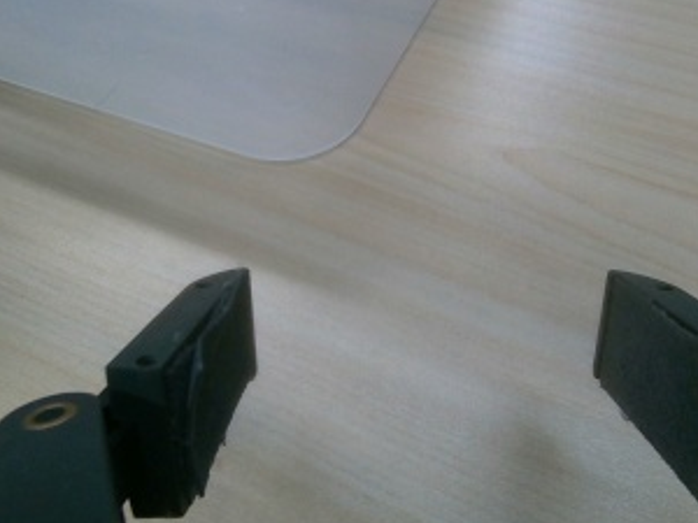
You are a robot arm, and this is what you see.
> the camera and the surface at [57, 194] less than 10 cm apart? Answer yes or no.
no
> What's the camera depth reading for the box at [236, 66]? I need it in centimetres. Tell me briefly.
Roughly 19.8 cm from the viewpoint.
> Please compare the surface at [240, 147] and the surface at [675, 331] and say which is nearer to the camera. Tell me briefly.
The surface at [675, 331] is nearer.
